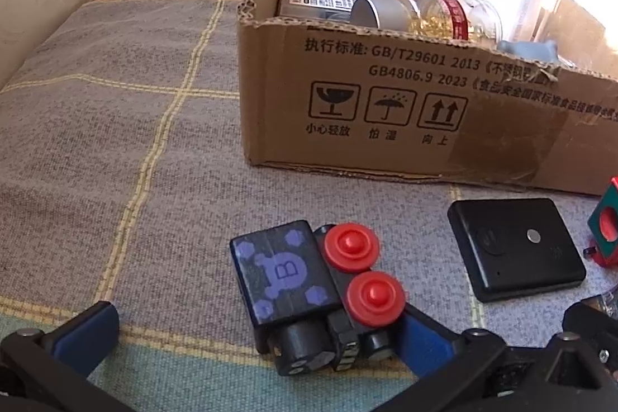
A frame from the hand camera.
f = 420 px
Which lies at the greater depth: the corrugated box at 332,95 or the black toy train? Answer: the corrugated box
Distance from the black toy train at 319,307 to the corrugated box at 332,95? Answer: 8.6 centimetres
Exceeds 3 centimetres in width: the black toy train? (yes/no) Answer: yes
